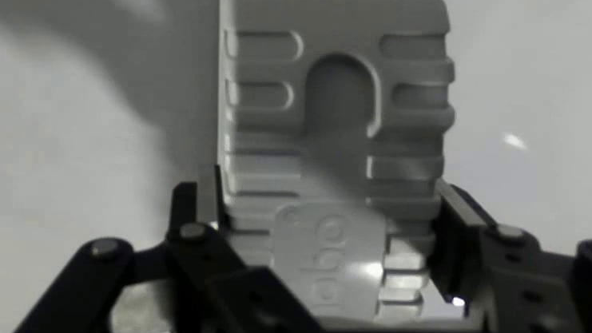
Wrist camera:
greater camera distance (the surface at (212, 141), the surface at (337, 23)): surface at (212, 141)
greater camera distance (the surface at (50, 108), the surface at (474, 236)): surface at (50, 108)
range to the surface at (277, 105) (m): 0.136
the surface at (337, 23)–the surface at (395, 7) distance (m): 0.015
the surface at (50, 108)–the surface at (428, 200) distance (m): 0.118
